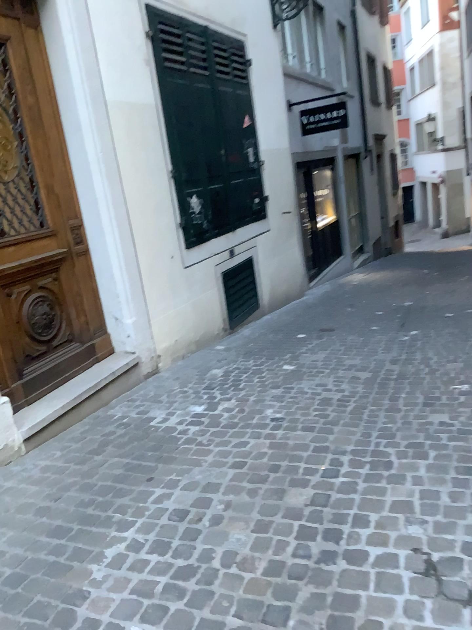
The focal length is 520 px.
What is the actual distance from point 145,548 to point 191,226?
125 inches

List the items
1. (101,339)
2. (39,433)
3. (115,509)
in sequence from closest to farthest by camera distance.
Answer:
1. (115,509)
2. (39,433)
3. (101,339)

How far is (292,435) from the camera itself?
2828 millimetres

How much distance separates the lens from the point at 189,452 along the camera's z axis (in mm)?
2754

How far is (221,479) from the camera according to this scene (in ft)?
8.02

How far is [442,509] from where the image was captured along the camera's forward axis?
6.56 ft

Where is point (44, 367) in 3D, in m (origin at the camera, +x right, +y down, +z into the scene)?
(-1.24, 0.38, 3.40)

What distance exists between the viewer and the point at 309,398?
132 inches

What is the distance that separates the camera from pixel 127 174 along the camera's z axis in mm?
3938

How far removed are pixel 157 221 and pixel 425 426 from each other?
259cm

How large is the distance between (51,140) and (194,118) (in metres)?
1.63

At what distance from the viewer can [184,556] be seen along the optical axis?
1.94 m

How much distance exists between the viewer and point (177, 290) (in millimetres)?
4508

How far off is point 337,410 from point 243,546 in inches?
51.7

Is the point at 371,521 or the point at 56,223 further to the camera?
the point at 56,223

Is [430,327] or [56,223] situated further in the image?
[430,327]

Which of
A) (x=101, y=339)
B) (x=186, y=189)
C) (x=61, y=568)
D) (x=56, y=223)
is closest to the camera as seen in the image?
(x=61, y=568)

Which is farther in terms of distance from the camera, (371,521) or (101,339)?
(101,339)

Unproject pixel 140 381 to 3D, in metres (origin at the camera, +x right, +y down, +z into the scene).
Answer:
(-0.72, 0.55, 3.96)

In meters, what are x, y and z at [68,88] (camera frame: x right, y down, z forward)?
(-1.13, -1.49, 3.56)

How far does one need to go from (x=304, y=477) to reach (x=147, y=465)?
0.81 metres

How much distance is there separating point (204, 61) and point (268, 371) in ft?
9.78

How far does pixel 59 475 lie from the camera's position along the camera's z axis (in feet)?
8.69
